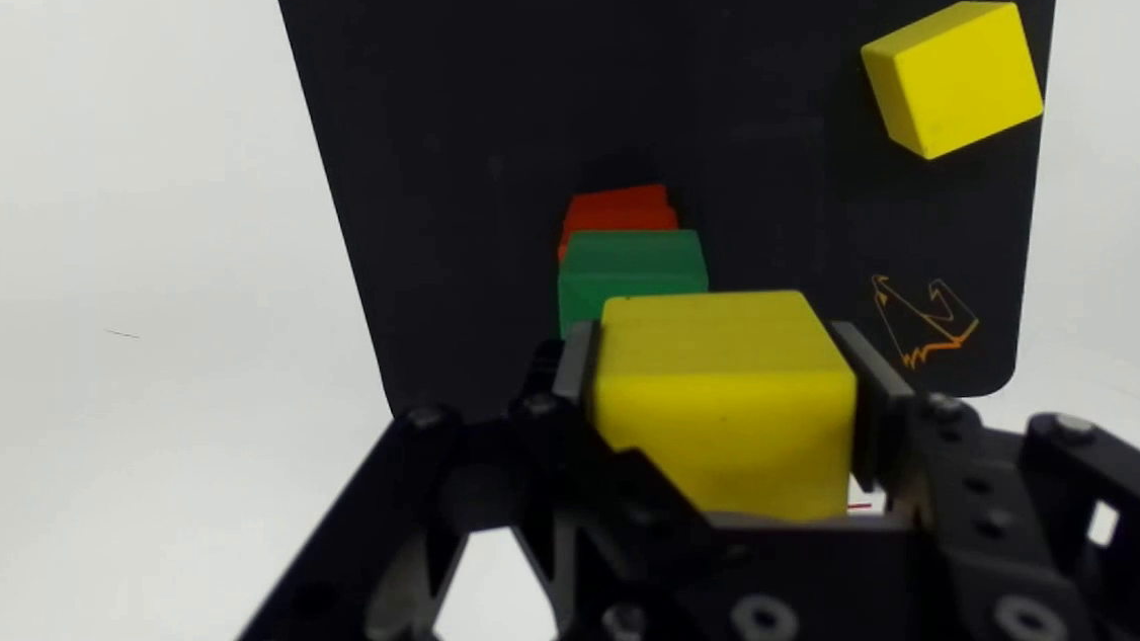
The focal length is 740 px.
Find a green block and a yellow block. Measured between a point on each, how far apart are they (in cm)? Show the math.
Green block: at (619, 262), depth: about 25.7 cm
Yellow block: at (952, 72), depth: about 30.6 cm
Difference across the image: about 16.1 cm
Depth difference = 30.6 - 25.7 = 4.9 cm
Distance = sqrt(difference across the image^2 + depth difference^2) = sqrt(16.1^2 + 4.9^2) = 16.8 cm
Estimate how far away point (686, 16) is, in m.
0.36
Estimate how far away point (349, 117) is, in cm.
39.5
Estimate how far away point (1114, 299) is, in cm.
40.3
